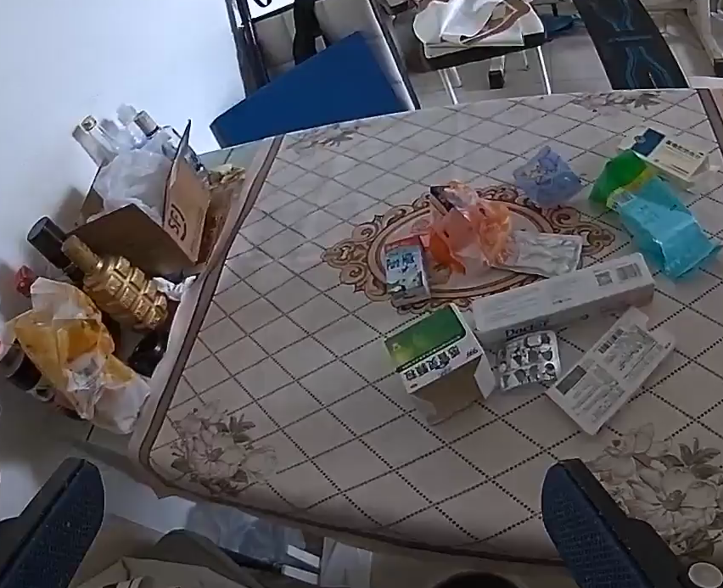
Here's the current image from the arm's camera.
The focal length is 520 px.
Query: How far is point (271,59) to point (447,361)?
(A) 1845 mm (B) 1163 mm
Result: (B) 1163 mm
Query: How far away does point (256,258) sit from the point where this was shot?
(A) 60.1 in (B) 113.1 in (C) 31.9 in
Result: (C) 31.9 in
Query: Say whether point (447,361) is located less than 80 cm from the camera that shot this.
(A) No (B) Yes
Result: (B) Yes
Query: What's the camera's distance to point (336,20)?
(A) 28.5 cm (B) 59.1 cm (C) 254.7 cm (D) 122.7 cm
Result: (D) 122.7 cm
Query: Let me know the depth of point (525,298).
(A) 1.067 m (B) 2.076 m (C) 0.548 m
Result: (C) 0.548 m
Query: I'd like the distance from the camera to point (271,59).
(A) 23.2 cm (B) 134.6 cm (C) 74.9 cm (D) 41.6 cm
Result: (B) 134.6 cm
